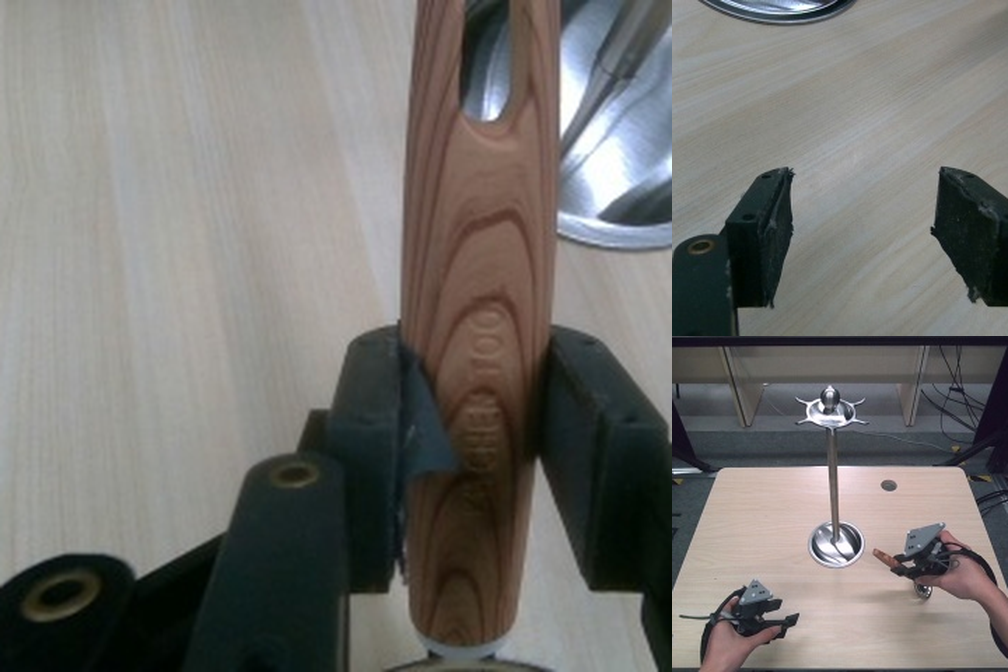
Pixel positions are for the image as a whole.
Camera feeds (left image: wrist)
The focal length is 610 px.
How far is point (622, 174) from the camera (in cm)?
23.8
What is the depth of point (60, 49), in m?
0.227
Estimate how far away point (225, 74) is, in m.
0.232
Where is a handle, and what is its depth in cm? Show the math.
Pixel: (482, 281)
Opposite edges: (402, 319), (551, 325)
Size in pixels = √((551 - 402)² + (325 - 319)²) = 149 px
Actual size ≈ 2.2 cm
Distance from the camera = focal length × actual size / size in pixels = 610 × 2.2 / 149 = 9.0 cm
